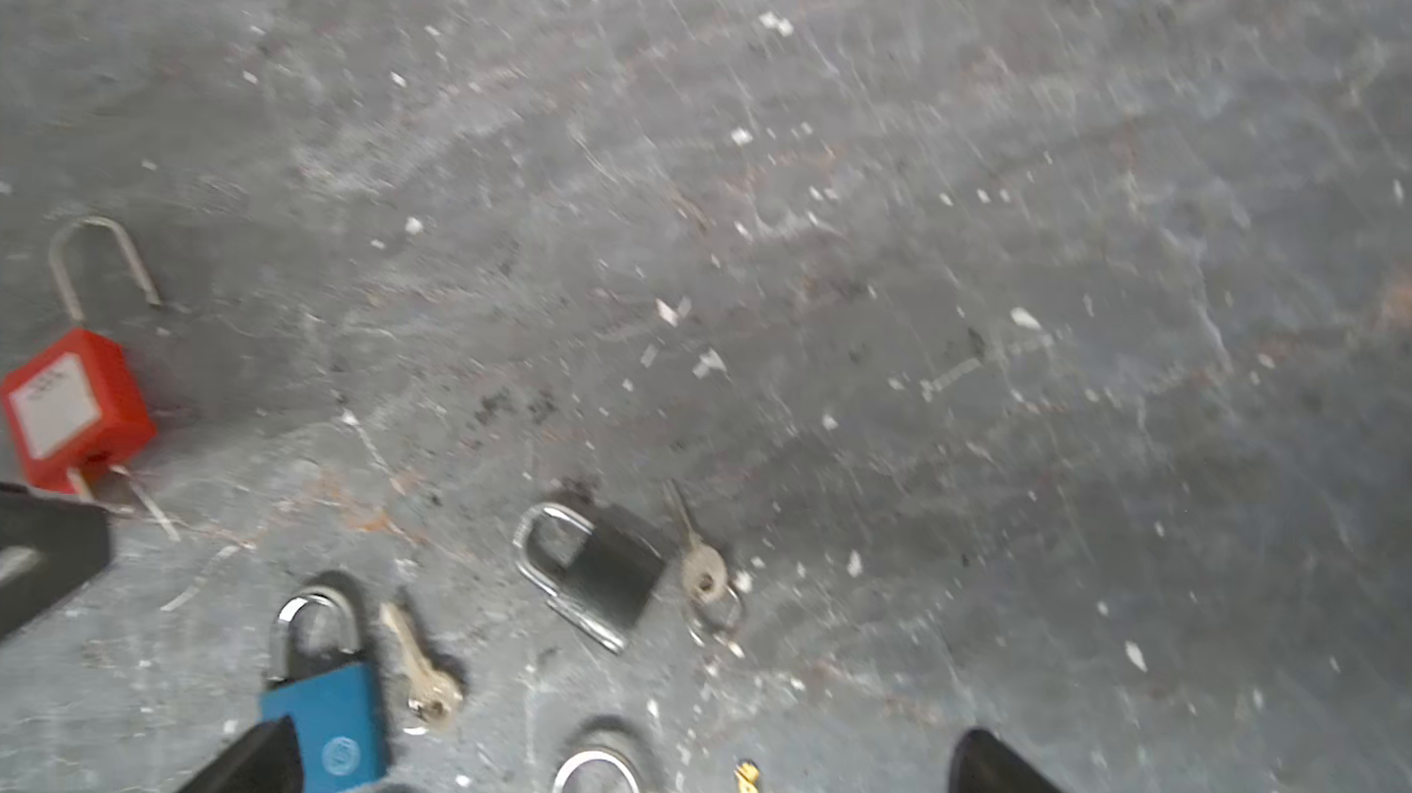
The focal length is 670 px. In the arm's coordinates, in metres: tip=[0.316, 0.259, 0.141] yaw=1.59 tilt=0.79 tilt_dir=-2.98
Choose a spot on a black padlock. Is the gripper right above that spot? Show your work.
Black padlock: at (596, 589)
Where the gripper would land: (671, 672)
Offset right in the image ≈ -0.023 m
Offset up in the image ≈ 0.024 m
Image right, in the arm's axes = (cos(yaw), sin(yaw)) = (cos(1.59), sin(1.59)) = (-0.019, 1.000)
Image up, in the arm's axes = (-sin(yaw), cos(yaw)) = (-1.000, -0.019)
Move = offset right × image right + offset up × image up = -0.023 × (-0.019, 1.000) + 0.024 × (-1.000, -0.019) = (-0.024, -0.023) m
New position = tip + move = (0.316, 0.259) + (-0.024, -0.023) = (0.292, 0.236) m
Distance to move = √((-0.024)² + (-0.023)²) = 0.033 m
Lined up (within 0.02 m)? 0.033 ≥ 0.02, so no
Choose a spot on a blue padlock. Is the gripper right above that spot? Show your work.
Blue padlock: at (320, 692)
Where the gripper would land: (671, 672)
Offset right in the image ≈ -0.113 m
Offset up in the image ≈ -0.005 m
Image right, in the arm's axes = (cos(yaw), sin(yaw)) = (cos(1.59), sin(1.59)) = (-0.019, 1.000)
Image up, in the arm's axes = (-sin(yaw), cos(yaw)) = (-1.000, -0.019)
Move = offset right × image right + offset up × image up = -0.113 × (-0.019, 1.000) + (-0.005) × (-1.000, -0.019) = (0.007, -0.113) m
New position = tip + move = (0.316, 0.259) + (0.007, -0.113) = (0.323, 0.146) m
Distance to move = √(0.007² + (-0.113)²) = 0.113 m
Lined up (within 0.02 m)? 0.113 ≥ 0.02, so no
